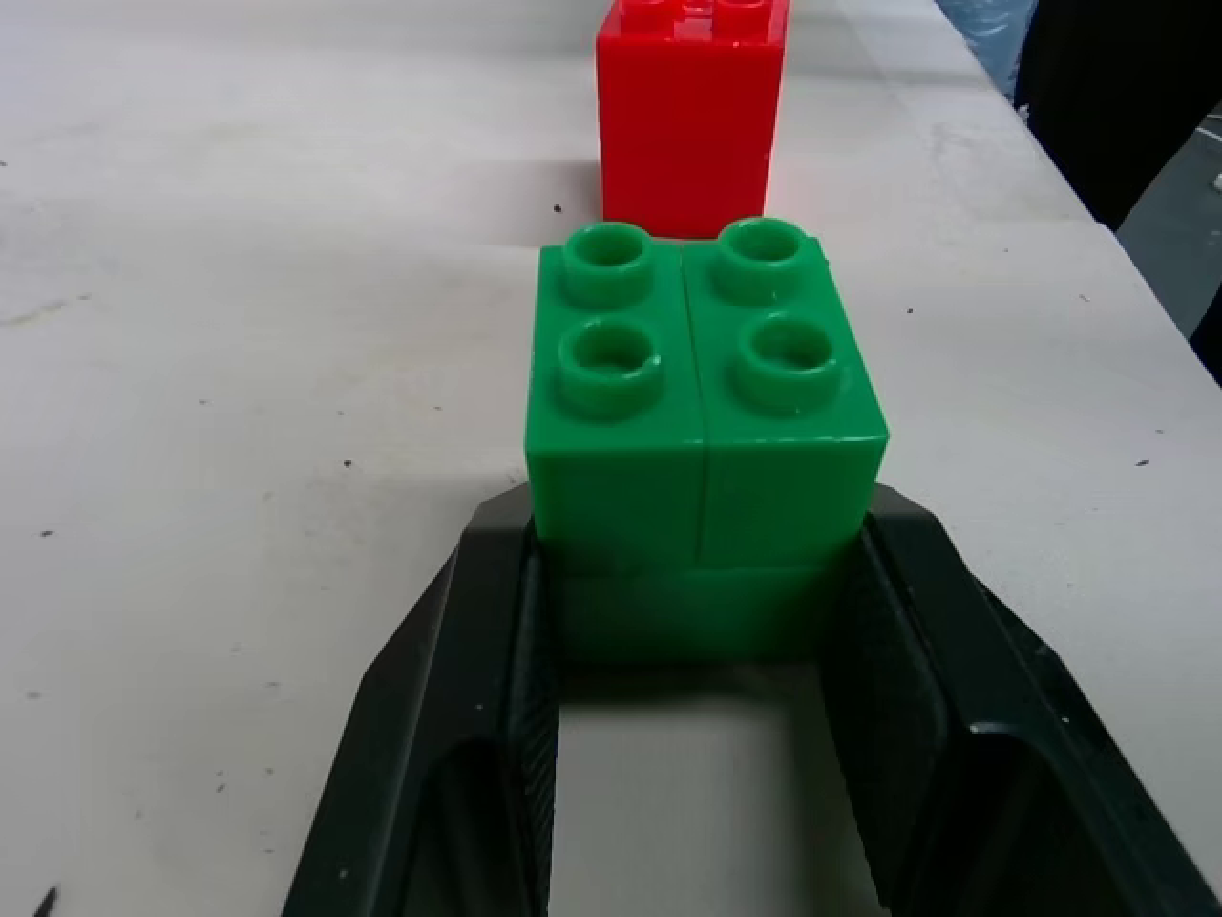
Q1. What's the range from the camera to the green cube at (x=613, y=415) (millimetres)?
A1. approx. 71 millimetres

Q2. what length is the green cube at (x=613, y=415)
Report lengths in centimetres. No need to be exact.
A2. approx. 4 centimetres

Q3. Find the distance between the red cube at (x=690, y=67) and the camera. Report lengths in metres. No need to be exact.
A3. approx. 0.12 metres

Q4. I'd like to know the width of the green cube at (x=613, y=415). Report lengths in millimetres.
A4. approx. 17 millimetres

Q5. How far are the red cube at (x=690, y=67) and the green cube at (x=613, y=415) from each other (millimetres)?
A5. approx. 79 millimetres

